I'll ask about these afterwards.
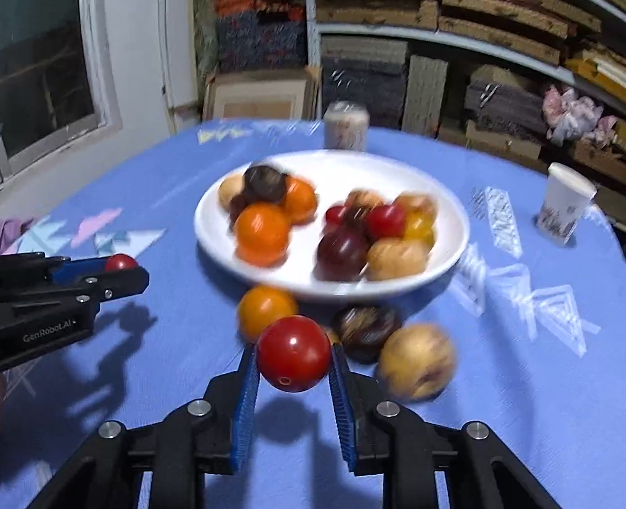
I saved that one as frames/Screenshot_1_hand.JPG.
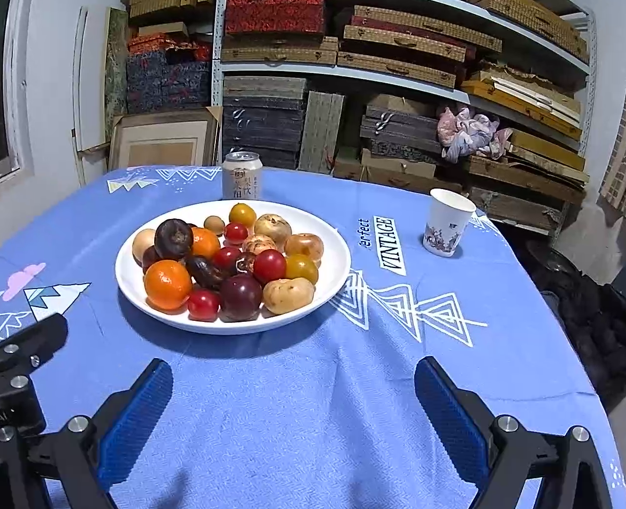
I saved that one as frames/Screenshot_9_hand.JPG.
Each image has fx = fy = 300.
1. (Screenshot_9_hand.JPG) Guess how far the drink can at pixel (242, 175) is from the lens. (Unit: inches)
17.4 inches
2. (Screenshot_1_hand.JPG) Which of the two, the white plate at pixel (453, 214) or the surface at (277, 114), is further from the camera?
the surface at (277, 114)
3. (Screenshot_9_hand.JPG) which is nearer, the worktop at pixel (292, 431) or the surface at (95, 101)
the worktop at pixel (292, 431)
